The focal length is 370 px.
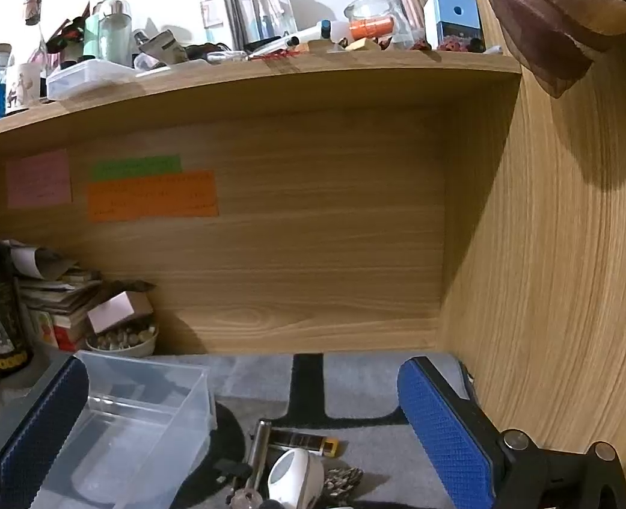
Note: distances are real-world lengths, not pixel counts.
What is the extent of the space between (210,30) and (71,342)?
0.46 m

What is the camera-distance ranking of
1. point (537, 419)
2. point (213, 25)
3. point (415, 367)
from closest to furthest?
point (415, 367) → point (537, 419) → point (213, 25)

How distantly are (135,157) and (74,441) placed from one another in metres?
0.39

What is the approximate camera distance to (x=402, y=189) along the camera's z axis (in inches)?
19.26

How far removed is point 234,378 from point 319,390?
0.350ft

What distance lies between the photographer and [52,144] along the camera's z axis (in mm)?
416

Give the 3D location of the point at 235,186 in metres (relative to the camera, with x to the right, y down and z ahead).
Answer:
(-0.103, -0.092, 0.485)

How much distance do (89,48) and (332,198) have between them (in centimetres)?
38.6

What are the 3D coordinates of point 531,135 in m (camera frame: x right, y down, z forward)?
(0.189, -0.097, 0.261)

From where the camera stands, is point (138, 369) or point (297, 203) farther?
point (297, 203)

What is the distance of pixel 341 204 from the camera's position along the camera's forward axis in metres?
0.49

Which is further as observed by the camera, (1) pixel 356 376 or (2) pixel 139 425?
(1) pixel 356 376

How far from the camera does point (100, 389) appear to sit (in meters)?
0.35

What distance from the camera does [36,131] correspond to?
29.8cm

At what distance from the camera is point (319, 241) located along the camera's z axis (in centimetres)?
50.6

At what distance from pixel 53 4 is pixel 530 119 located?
71.6 cm

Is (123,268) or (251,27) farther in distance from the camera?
(123,268)

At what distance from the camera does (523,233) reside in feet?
0.96

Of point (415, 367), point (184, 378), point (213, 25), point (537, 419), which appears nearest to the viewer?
point (415, 367)

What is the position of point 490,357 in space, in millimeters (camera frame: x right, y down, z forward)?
(194, 106, 354)

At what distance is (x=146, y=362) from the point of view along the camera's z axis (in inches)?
13.26

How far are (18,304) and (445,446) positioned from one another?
50.4cm

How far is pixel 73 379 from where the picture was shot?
0.275ft
